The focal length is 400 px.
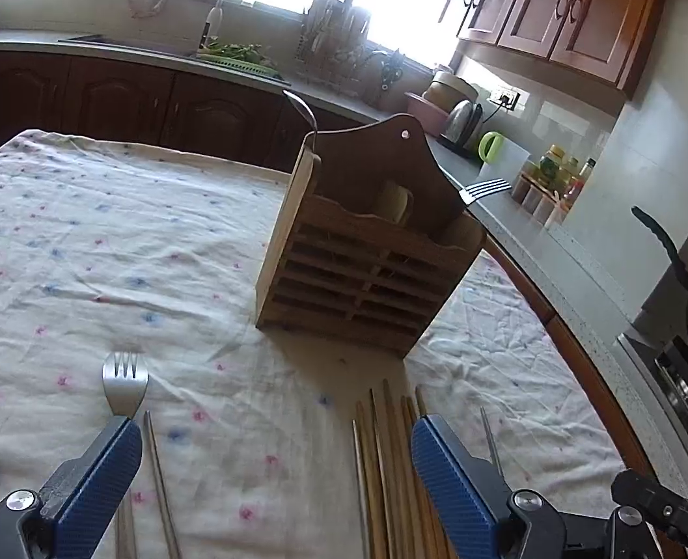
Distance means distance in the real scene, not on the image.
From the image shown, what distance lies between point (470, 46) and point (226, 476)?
195.5 cm

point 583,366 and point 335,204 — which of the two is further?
point 583,366

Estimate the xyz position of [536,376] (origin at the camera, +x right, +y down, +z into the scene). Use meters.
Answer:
(0.241, 0.111, 0.444)

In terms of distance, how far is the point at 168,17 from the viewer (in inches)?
51.39

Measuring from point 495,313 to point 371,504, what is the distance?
373 millimetres

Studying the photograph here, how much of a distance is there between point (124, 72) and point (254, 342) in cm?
113.7

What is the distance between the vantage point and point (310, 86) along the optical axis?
4.546ft

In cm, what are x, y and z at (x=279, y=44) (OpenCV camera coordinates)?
(-23.0, -100.9, 149.4)

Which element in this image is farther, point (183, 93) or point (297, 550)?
point (183, 93)

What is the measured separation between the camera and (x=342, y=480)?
22.7 cm

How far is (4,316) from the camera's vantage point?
0.646 feet

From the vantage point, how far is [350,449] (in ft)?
0.82

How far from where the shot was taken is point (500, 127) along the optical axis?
1561 millimetres

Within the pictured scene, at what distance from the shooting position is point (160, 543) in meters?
0.15

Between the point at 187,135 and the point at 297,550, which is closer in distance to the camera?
the point at 297,550

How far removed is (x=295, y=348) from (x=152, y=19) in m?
1.68

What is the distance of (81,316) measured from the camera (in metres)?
0.23

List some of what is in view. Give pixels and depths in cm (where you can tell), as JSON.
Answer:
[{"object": "spoon", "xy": [301, 109]}, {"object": "wooden utensil holder", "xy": [368, 269], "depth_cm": 29.5}, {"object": "white flowered cloth", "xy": [19, 275], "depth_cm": 22.9}, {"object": "fork", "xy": [125, 390], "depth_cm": 19.4}]
